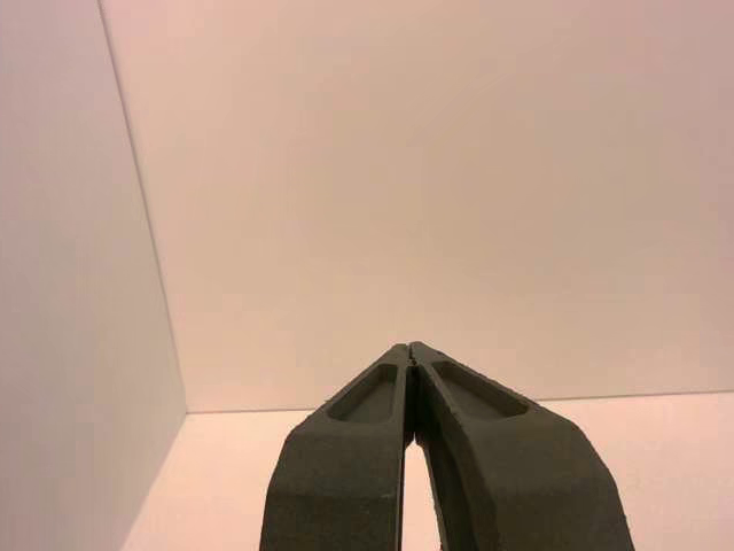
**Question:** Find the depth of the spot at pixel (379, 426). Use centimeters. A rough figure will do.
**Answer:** 9 centimeters

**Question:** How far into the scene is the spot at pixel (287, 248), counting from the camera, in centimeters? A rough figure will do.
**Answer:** 60 centimeters

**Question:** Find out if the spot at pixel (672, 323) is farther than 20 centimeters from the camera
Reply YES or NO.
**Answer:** YES

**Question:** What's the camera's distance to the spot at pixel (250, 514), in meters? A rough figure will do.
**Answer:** 0.54 meters

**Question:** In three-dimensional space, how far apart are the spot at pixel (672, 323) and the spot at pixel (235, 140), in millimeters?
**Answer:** 573 millimeters

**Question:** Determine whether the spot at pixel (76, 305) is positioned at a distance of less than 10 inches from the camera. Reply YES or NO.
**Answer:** NO

